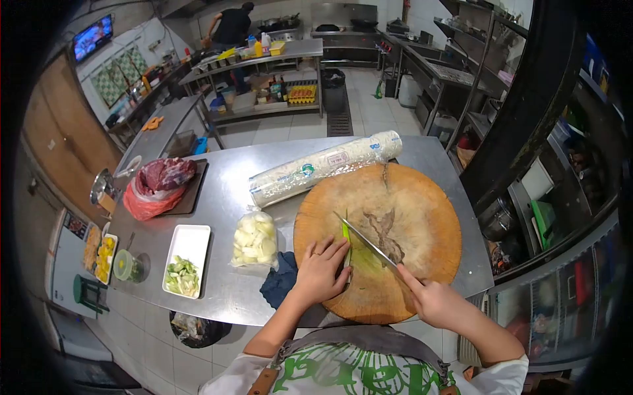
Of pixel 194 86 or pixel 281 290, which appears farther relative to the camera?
pixel 194 86

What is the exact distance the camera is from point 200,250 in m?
0.467

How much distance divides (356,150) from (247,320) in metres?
0.519

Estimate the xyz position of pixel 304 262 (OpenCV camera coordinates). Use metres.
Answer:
(-0.036, 0.120, 0.371)

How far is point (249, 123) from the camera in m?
1.892

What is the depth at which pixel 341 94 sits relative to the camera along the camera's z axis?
1923 mm

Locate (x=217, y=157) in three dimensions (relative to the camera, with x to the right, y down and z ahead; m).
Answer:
(-0.399, -0.155, 0.671)

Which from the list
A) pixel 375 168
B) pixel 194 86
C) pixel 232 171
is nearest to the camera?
pixel 375 168

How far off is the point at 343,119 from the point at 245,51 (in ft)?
3.860

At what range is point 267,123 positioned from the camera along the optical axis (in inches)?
75.00

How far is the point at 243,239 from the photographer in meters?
0.446

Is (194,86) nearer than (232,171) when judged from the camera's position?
No

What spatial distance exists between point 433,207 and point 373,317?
28.5 centimetres

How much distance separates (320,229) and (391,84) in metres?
2.362

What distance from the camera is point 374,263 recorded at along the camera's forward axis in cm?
38.4

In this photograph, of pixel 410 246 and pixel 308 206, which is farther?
pixel 308 206

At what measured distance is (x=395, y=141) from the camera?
22.04 inches

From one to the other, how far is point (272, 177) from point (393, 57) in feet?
7.003

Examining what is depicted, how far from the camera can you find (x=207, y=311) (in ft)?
1.277

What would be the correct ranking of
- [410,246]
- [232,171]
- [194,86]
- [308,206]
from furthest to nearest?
[194,86] → [232,171] → [308,206] → [410,246]

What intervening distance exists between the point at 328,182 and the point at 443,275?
0.340 meters

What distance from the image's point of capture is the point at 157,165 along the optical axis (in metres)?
0.514

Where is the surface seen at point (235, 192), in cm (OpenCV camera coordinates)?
(-28.2, -2.0, 60.5)
